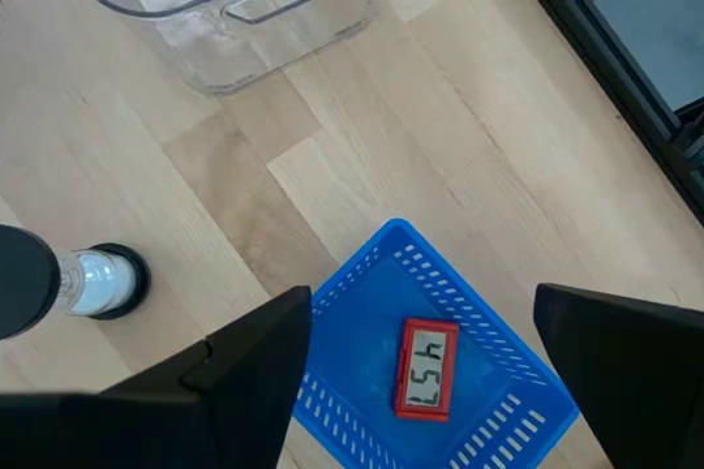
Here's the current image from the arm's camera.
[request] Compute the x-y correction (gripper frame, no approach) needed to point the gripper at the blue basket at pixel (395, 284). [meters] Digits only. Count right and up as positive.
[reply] -0.007, -0.076
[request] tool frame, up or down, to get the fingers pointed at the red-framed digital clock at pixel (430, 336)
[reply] down
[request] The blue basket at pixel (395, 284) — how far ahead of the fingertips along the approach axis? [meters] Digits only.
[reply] 0.159
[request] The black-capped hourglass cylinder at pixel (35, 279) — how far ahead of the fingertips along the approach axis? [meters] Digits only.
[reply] 0.054
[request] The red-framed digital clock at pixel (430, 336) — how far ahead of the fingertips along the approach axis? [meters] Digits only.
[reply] 0.136
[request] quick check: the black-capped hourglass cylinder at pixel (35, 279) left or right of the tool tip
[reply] left
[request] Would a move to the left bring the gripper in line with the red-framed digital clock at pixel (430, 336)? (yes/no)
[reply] no
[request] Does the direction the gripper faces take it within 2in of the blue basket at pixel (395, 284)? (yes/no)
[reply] no
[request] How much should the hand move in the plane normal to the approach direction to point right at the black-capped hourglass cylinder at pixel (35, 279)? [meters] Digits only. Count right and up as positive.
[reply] -0.152, -0.020
